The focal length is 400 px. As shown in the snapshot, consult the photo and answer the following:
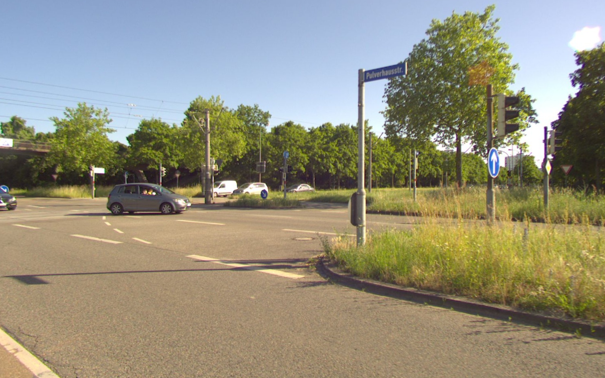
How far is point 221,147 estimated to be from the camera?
4935 centimetres

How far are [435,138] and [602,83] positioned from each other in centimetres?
1148

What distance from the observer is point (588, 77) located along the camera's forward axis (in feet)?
99.5

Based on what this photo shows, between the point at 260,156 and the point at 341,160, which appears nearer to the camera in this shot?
the point at 260,156

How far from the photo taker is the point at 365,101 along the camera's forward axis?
721cm

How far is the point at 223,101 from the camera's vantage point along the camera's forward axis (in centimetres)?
4983

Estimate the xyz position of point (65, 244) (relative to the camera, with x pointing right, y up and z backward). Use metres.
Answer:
(-6.19, -1.40, -10.42)

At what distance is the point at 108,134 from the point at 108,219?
113 ft

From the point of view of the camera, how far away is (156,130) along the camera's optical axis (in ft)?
196

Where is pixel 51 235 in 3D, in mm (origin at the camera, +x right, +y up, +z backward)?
(-7795, -1392, -12405)

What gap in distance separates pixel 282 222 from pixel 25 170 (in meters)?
73.0

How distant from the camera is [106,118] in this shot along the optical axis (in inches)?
1897

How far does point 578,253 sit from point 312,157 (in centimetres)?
6203

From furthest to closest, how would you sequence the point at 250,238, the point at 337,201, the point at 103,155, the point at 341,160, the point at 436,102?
the point at 341,160 → the point at 103,155 → the point at 337,201 → the point at 436,102 → the point at 250,238

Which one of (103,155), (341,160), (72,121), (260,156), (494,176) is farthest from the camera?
(341,160)

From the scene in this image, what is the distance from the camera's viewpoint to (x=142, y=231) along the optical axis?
44.0ft

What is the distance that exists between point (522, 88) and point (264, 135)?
146 ft

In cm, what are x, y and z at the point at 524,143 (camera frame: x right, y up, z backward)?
(1388, 280, -2553)

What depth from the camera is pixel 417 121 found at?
27473 mm

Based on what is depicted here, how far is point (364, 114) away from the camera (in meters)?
7.16

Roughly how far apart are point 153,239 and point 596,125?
32.6 meters

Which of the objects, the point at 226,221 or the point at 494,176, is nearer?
the point at 494,176

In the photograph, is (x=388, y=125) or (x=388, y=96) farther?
(x=388, y=125)
